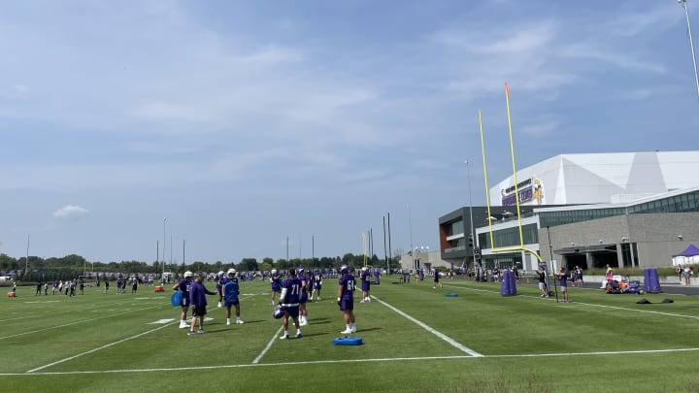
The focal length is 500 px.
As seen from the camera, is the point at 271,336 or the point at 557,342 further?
the point at 271,336

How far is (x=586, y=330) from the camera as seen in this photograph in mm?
14430

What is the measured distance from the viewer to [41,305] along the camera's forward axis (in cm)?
3700

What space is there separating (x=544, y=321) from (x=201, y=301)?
11.5m

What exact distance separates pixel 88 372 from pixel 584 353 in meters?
10.8

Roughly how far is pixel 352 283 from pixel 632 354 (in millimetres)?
7853

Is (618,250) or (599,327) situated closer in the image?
(599,327)

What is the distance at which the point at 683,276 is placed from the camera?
115 ft

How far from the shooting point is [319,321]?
19406 millimetres

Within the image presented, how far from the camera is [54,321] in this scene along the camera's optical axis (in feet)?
77.2

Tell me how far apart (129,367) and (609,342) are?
11.3 m

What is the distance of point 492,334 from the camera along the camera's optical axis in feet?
46.8

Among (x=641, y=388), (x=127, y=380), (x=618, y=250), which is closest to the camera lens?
(x=641, y=388)

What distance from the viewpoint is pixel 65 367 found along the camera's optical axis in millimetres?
11609

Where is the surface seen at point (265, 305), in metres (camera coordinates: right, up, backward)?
(-4.84, -6.26, -28.97)

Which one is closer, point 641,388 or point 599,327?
point 641,388

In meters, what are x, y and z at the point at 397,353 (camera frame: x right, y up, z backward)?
(1.11, -3.65, -11.66)

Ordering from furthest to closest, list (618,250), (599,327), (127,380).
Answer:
1. (618,250)
2. (599,327)
3. (127,380)

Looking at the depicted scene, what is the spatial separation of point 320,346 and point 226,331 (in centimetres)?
533

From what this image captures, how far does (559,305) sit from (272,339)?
14091 millimetres

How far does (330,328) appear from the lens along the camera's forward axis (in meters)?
17.1

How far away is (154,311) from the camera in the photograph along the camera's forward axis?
27.2 metres

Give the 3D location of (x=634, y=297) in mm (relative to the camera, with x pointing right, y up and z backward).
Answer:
(14635, -5186, -25828)
